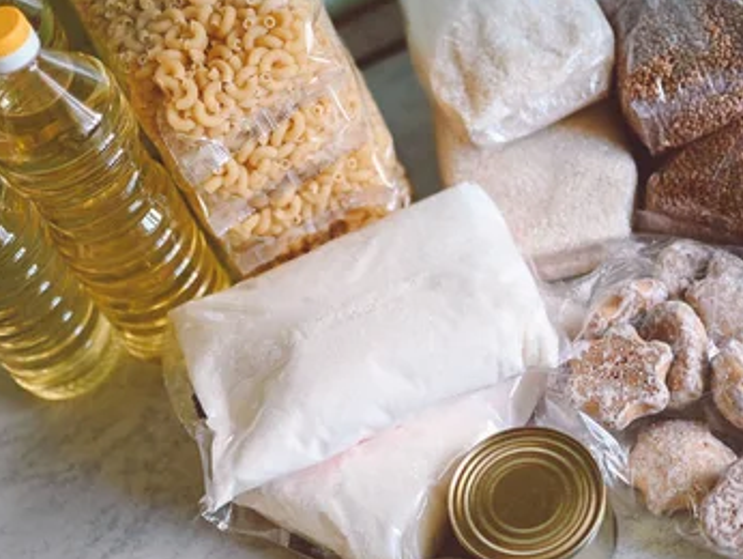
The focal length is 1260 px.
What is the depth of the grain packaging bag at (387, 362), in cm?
99.5
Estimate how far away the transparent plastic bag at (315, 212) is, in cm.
110.3
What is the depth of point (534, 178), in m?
1.133
